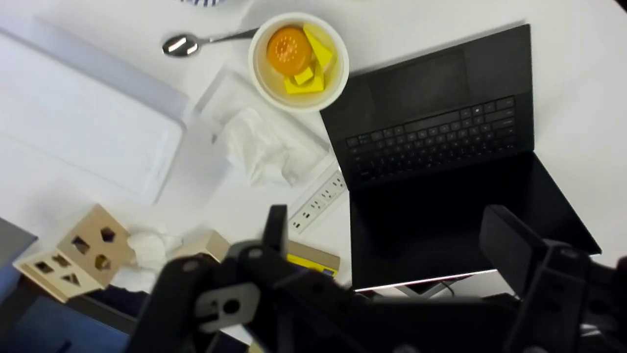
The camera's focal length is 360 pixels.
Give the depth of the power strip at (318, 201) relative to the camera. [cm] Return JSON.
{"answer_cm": 75.3}
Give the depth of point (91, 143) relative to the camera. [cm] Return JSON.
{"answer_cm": 58.9}
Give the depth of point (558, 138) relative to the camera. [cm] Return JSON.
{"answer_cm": 62.5}
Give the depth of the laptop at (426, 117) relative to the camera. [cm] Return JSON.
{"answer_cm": 61.7}
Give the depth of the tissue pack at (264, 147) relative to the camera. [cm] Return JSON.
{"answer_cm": 68.2}
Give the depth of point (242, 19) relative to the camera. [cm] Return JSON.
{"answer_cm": 56.4}
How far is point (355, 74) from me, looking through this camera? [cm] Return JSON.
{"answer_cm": 59.6}
